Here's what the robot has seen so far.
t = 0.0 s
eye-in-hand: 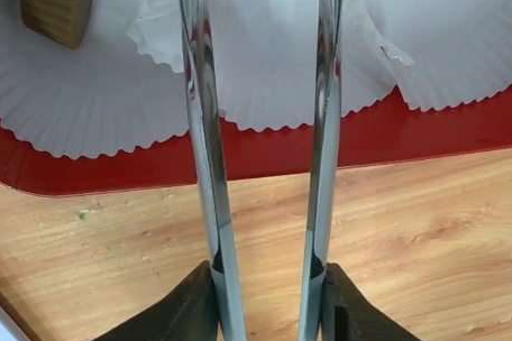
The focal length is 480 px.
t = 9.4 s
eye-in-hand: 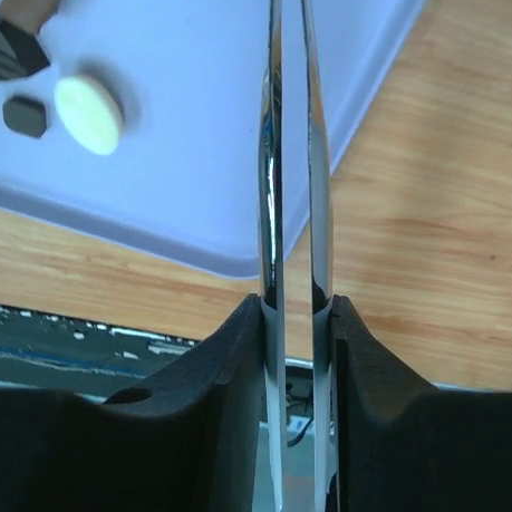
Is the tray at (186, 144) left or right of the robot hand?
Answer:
left
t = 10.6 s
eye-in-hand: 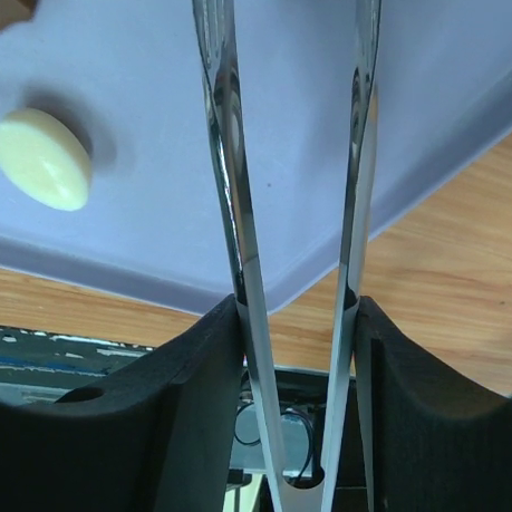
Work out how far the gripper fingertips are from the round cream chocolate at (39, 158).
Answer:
approximately 94 mm
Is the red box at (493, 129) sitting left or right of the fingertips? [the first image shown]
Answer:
right
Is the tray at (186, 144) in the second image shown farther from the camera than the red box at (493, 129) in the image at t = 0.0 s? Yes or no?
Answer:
yes
